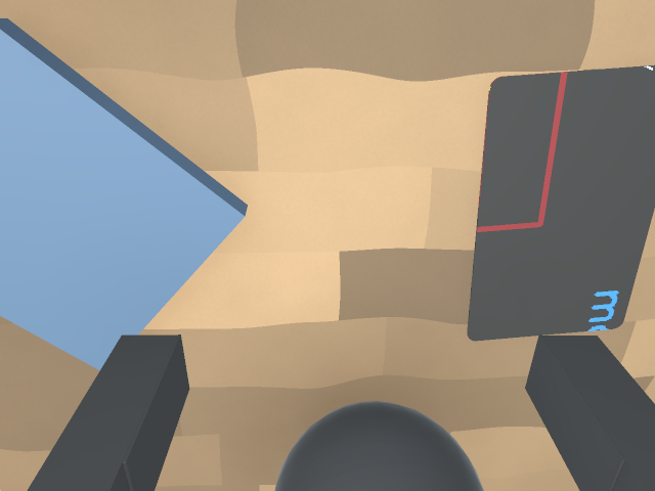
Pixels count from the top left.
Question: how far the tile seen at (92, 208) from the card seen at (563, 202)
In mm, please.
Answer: 133 millimetres

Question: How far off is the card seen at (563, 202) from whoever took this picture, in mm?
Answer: 140 millimetres

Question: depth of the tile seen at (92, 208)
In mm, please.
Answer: 124 millimetres

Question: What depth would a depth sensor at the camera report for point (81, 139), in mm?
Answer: 116 millimetres

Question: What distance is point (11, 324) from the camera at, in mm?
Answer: 148 millimetres

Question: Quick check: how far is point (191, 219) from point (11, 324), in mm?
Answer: 74 millimetres

